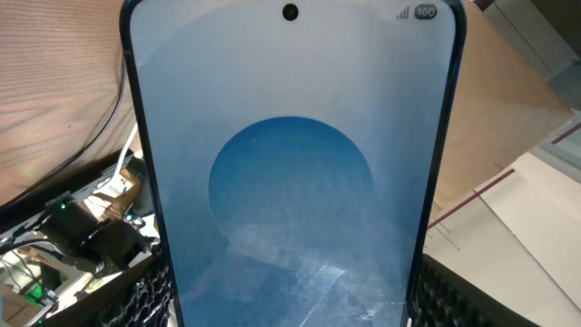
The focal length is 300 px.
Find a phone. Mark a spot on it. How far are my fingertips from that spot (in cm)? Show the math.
Where the fingertips would meet: pixel (289, 268), depth ≈ 9.5 cm
Phone: pixel (293, 91), depth ≈ 7.0 cm
Forward = object depth - fingertip depth = 7.0 - 9.5 = -2.5 cm
Right of the fingertips ≈ 0.1 cm
Down from the fingertips ≈ -5.1 cm
Total distance = sqrt(forward^2 + right^2 + down^2) = sqrt((-2.5)^2 + 0.1^2 + (-5.1)^2) = 5.7 cm
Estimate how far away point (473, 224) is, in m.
2.862
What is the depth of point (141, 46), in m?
0.067
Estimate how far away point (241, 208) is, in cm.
8.1
